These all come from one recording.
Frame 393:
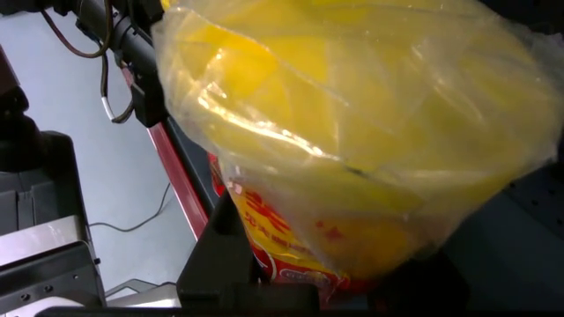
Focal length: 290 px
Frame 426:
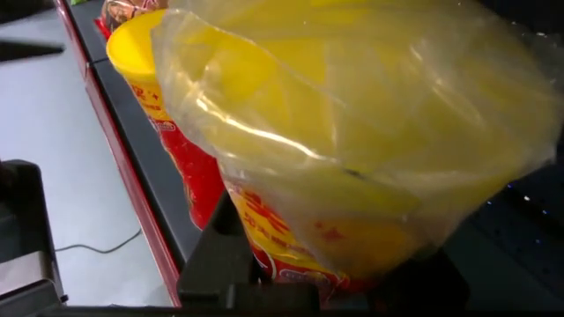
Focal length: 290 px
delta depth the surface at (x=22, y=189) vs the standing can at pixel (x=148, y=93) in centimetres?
Roughly 35 centimetres.

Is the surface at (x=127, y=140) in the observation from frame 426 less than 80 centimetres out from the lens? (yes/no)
Yes

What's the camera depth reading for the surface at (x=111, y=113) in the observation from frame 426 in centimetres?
Estimated at 44 centimetres.

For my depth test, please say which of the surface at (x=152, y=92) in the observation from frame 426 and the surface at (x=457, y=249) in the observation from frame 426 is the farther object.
Probably the surface at (x=457, y=249) in the observation from frame 426.

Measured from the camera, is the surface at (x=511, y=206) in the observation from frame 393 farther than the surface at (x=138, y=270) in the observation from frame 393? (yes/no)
No

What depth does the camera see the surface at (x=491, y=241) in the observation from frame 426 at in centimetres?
Around 32 centimetres.

